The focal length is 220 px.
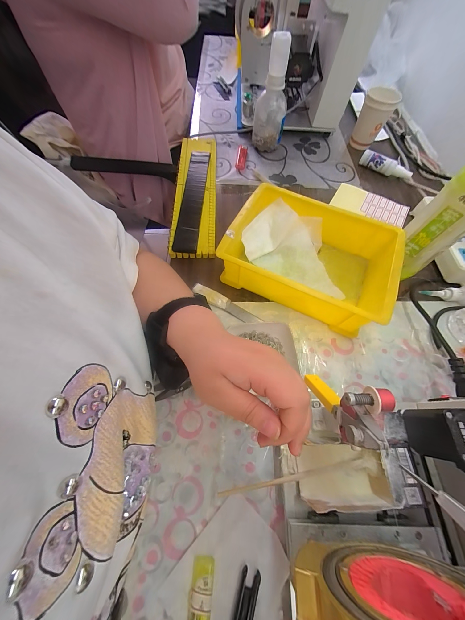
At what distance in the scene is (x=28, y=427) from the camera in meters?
0.14

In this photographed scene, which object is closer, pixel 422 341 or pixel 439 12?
pixel 422 341

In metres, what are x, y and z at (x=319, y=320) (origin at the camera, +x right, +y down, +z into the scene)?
(0.137, 0.017, 0.340)

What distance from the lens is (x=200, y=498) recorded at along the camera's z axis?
0.24 meters

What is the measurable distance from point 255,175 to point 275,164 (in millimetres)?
62

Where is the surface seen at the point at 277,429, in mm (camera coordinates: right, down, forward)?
(30, 81, 147)

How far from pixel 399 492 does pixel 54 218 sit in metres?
0.38

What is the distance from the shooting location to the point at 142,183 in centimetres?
61.9

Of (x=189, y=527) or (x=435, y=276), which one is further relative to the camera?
(x=435, y=276)

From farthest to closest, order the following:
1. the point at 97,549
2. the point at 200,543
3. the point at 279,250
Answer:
the point at 279,250 → the point at 200,543 → the point at 97,549

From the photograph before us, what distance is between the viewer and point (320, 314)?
1.060 ft

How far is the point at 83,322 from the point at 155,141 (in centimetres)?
62.0

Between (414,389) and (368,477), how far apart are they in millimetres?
146

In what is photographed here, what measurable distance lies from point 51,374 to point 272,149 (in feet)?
1.96

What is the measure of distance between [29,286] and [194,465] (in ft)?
0.81

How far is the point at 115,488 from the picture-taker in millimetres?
173

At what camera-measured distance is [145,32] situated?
0.43 m

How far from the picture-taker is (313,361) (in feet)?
1.02

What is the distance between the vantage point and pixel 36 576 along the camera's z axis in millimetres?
125

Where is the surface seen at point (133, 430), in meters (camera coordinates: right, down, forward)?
(-0.100, 0.123, 0.220)

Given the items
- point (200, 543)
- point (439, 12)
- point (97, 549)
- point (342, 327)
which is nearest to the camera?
point (97, 549)

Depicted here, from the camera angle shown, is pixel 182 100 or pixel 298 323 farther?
pixel 182 100

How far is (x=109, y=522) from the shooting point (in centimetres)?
16.6
